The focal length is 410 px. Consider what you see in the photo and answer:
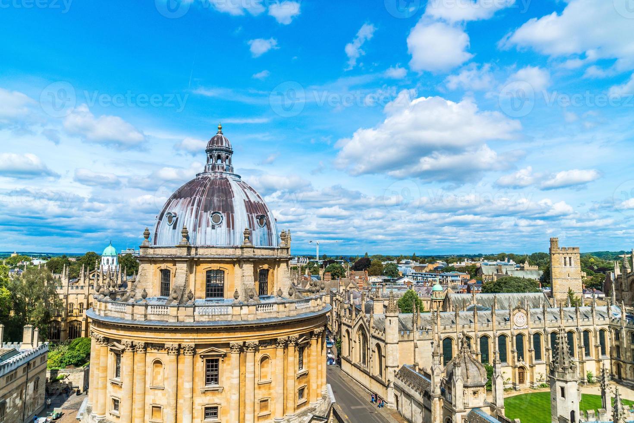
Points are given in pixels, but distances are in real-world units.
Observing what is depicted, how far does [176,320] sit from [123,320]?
4304mm

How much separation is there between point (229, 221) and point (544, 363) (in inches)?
2109

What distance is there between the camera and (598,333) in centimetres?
6500

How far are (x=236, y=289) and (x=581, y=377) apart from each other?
188 ft

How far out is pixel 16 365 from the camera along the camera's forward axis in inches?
1660

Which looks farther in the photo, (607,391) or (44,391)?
(44,391)

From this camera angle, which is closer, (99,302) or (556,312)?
(99,302)

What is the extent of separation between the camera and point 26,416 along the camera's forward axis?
44.6m

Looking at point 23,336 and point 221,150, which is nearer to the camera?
point 221,150

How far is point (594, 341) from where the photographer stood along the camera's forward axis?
64438mm

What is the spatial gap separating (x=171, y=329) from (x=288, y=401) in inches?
427

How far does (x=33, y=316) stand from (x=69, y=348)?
7933 mm

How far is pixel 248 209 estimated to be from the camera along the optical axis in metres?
37.0

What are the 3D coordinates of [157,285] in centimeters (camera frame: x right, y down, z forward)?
(-1332, 620, 3438)

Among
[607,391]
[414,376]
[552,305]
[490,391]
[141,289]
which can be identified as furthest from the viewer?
[552,305]

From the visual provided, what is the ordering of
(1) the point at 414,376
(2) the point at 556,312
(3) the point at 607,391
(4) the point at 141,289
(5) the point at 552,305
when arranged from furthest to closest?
1. (5) the point at 552,305
2. (2) the point at 556,312
3. (1) the point at 414,376
4. (4) the point at 141,289
5. (3) the point at 607,391

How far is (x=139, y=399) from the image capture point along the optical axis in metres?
30.4

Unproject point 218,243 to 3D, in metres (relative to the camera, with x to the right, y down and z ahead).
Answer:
(-8.25, 2.65, 34.50)

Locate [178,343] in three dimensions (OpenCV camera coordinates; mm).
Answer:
(-10046, 9576, 29969)

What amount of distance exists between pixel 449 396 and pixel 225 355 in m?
17.4

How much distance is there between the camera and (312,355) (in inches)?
1419

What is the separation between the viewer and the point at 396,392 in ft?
162

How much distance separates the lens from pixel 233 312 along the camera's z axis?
3067 centimetres
